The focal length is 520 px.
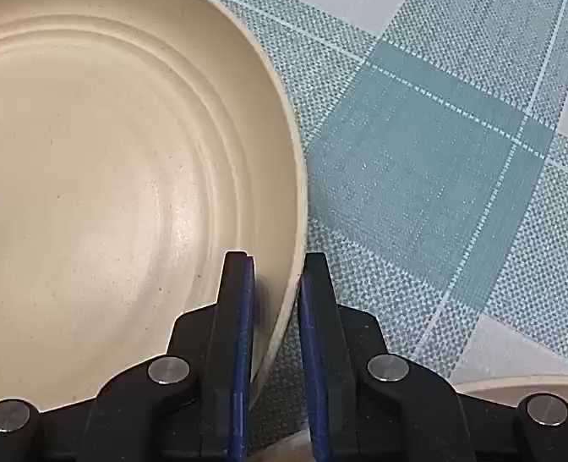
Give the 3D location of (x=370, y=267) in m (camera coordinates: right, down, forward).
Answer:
(0.026, 0.011, 0.154)

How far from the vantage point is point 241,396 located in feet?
0.27

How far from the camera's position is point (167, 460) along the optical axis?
70 millimetres

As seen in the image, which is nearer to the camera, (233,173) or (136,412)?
(136,412)

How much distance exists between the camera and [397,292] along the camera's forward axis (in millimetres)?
151

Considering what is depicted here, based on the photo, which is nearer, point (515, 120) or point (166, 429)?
point (166, 429)

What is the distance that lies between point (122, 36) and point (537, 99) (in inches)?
6.01

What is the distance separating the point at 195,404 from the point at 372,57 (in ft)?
0.46

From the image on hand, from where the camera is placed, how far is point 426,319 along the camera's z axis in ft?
0.49

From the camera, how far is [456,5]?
0.19 meters

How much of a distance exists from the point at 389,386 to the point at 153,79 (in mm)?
127

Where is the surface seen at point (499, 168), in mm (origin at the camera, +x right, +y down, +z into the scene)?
(72, -19, 163)

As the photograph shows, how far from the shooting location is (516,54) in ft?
0.58

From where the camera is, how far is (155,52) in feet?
0.54

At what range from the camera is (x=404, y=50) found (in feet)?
0.58

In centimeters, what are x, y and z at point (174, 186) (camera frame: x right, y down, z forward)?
(-3.3, -1.3, 15.4)

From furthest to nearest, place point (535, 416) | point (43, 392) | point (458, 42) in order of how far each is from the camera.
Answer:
1. point (458, 42)
2. point (43, 392)
3. point (535, 416)

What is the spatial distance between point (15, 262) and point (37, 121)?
0.05 metres

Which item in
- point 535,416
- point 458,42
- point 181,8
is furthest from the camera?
point 458,42

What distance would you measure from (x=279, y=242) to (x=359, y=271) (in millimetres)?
35

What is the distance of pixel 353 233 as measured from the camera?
0.16m

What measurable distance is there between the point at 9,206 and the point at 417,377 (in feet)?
0.44
